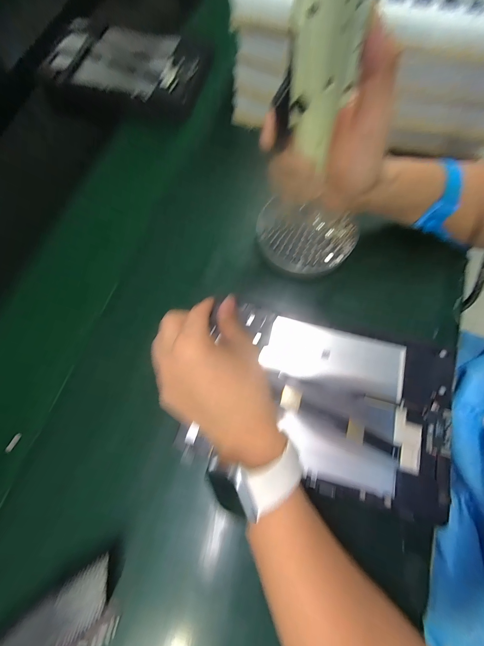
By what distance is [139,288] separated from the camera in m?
0.52

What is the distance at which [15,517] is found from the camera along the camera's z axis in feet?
0.95

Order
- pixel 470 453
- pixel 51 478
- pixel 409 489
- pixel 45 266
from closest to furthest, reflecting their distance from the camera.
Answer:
pixel 409 489, pixel 470 453, pixel 51 478, pixel 45 266

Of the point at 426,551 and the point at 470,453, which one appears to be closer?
the point at 426,551

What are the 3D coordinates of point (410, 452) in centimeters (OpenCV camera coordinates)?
(15.0, 11.5, 23.1)

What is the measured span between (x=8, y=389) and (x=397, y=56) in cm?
58.2

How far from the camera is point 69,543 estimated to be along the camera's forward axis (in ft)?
0.96

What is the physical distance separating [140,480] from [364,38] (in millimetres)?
514

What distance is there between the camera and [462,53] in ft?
0.84

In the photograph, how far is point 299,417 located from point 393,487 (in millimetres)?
95

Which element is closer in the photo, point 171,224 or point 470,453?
point 470,453

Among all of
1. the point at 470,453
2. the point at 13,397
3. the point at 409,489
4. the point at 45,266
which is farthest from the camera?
the point at 45,266

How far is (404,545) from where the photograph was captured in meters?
0.23

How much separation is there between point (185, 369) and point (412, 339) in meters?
0.29

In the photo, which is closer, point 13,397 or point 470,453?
point 470,453

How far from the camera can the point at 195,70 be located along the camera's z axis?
1.235 ft

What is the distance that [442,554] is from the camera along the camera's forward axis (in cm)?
26.7

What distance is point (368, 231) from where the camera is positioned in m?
0.34

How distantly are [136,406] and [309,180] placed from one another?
44.0cm

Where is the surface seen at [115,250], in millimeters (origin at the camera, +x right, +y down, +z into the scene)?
(-236, -136, 488)

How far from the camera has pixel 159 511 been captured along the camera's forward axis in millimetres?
361

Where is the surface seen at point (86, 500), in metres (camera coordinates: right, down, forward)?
(-0.202, 0.230, 0.338)

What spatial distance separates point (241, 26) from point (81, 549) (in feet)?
1.98
